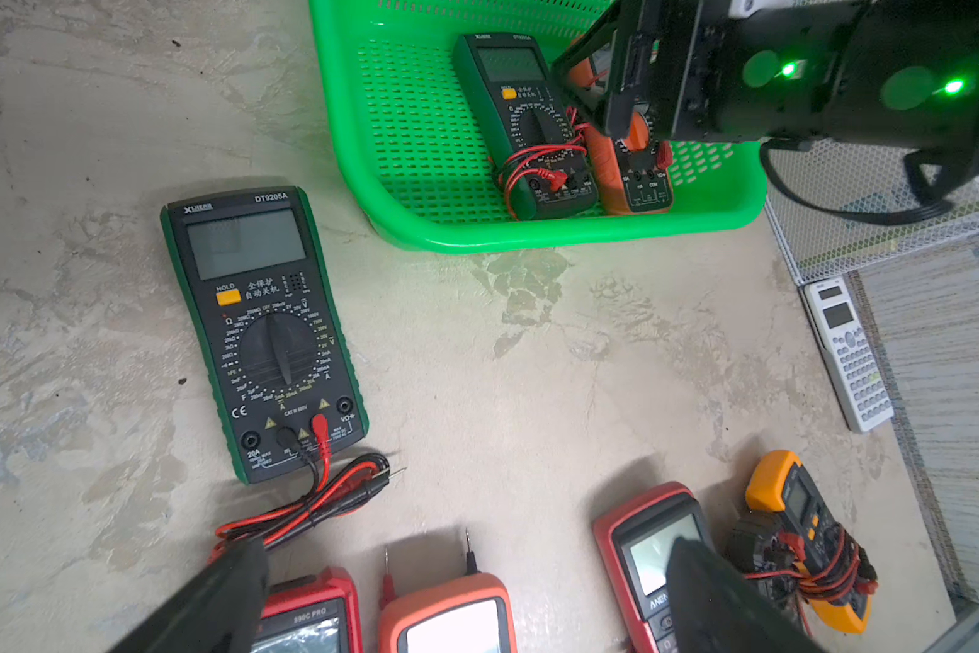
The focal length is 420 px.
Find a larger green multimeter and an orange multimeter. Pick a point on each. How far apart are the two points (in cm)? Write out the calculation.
Larger green multimeter: at (243, 244), depth ≈ 26.8 cm
Orange multimeter: at (780, 491), depth ≈ 37.5 cm
Gap across the image ≈ 46.0 cm
Depth gap = 37.5 − 26.8 = 10.7 cm
Distance = √(gap across the image² + depth gap²) = √(46.0² + 10.7²) = 47.2 cm
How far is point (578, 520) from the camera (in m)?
0.337
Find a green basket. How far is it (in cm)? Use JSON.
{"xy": [395, 5], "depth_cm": 34.0}
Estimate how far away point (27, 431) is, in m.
0.226
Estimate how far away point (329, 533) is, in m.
0.271
